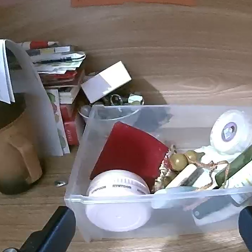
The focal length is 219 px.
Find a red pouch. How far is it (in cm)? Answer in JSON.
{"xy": [130, 150], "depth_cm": 24.3}
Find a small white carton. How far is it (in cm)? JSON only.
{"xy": [105, 81], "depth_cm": 30.2}
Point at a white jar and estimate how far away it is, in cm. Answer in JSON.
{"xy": [118, 193], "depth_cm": 17.2}
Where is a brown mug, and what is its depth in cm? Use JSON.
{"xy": [6, 146], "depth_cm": 20.1}
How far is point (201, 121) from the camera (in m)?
0.310
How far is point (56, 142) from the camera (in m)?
0.303
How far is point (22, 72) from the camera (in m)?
0.210
